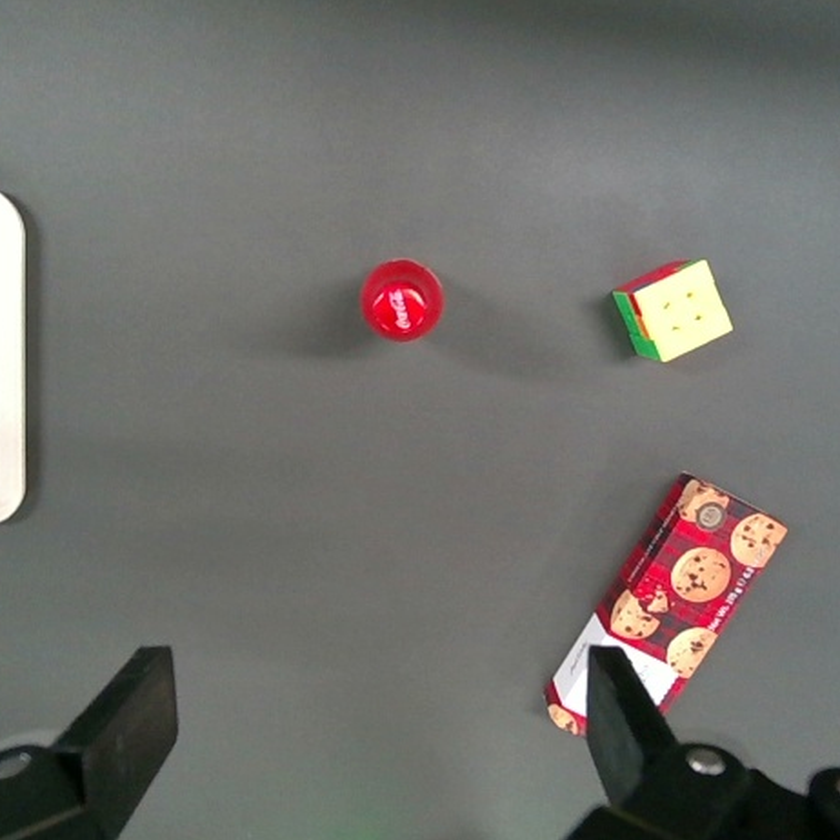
- In which direction and by how much should the end effector translate sideways to align with the puzzle cube at (673,313), in cm?
= 19 right
- Q: in the gripper frame, how should the end effector translate to align with the round red cap, in cm?
= 0 right, then 9 up
- Robot self-check: advance 80 centimetres in gripper direction; still short of the puzzle cube at (673,313)? Answer yes or no.
= No
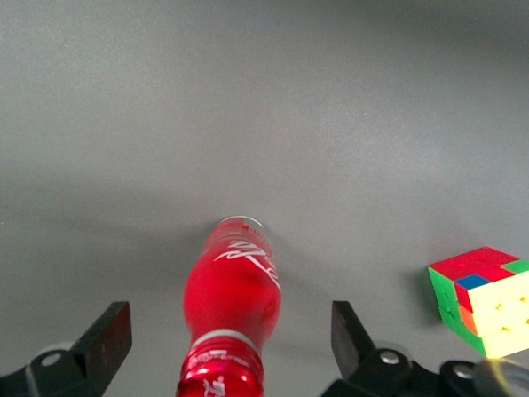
- In which direction and by how much should the end effector translate sideways to align with the puzzle cube, in cm?
= 18 right
- Robot self-check: advance 15 centimetres in gripper direction; still short of the puzzle cube? Answer yes or no.
= No
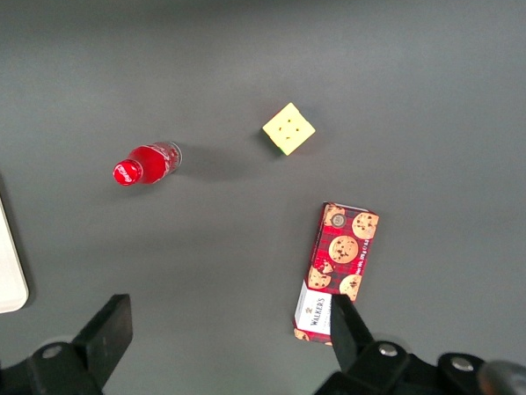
- In which direction and by how much should the end effector translate sideways to align with the bottle, in cm?
= 11 left
- Robot self-check: advance 10 centimetres in gripper direction; still short of the puzzle cube at (288,128)? Answer yes or no.
= Yes
